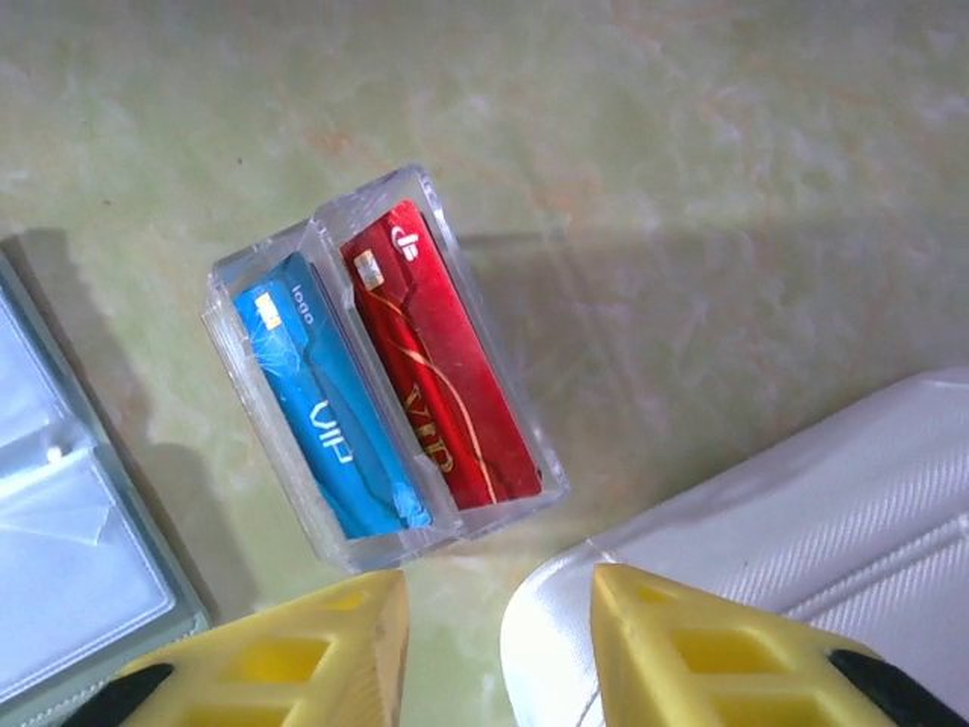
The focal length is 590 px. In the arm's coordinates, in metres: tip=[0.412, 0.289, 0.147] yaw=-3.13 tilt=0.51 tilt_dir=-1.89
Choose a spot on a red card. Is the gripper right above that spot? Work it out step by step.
Red card: pixel (439, 377)
Spot straight below the gripper: (450, 506)
Error right in the image ≈ -0.002 m
Error up in the image ≈ 0.037 m
Image right, in the arm's axes = (cos(yaw), sin(yaw)) = (cos(-3.13), sin(-3.13)) = (-1.000, -0.012)
Image up, in the arm's axes = (-sin(yaw), cos(yaw)) = (0.012, -1.000)
Move = error right × image right + error up × image up = -0.002 × (-1.000, -0.012) + 0.037 × (0.012, -1.000) = (0.002, -0.037) m
New position = tip + move = (0.412, 0.289) + (0.002, -0.037) = (0.414, 0.252) m
Distance to move = √(0.002² + (-0.037)²) = 0.037 m
Lined up (within 0.02 m)? 0.037 ≥ 0.02, so no
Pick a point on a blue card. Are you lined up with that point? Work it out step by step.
Blue card: pixel (326, 406)
Spot straight below the gripper: (450, 506)
Error right in the image ≈ -0.036 m
Error up in the image ≈ 0.029 m
Image right, in the arm's axes = (cos(yaw), sin(yaw)) = (cos(-3.13), sin(-3.13)) = (-1.000, -0.012)
Image up, in the arm's axes = (-sin(yaw), cos(yaw)) = (0.012, -1.000)
Move = error right × image right + error up × image up = -0.036 × (-1.000, -0.012) + 0.029 × (0.012, -1.000) = (0.036, -0.029) m
New position = tip + move = (0.412, 0.289) + (0.036, -0.029) = (0.448, 0.260) m
Distance to move = √(0.036² + (-0.029)²) = 0.046 m
Lined up (within 0.02 m)? 0.046 ≥ 0.02, so no
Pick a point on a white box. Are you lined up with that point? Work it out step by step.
White box: pixel (789, 529)
Spot straight below the gripper: (450, 506)
Error right in the image ≈ 0.101 m
Error up in the image ≈ -0.011 m
Image right, in the arm's axes = (cos(yaw), sin(yaw)) = (cos(-3.13), sin(-3.13)) = (-1.000, -0.012)
Image up, in the arm's axes = (-sin(yaw), cos(yaw)) = (0.012, -1.000)
Move = error right × image right + error up × image up = 0.101 × (-1.000, -0.012) + (-0.011) × (0.012, -1.000) = (-0.101, 0.010) m
New position = tip + move = (0.412, 0.289) + (-0.101, 0.010) = (0.311, 0.299) m
Distance to move = √((-0.101)² + 0.010²) = 0.101 m
Lined up (within 0.02 m)? 0.101 ≥ 0.02, so no
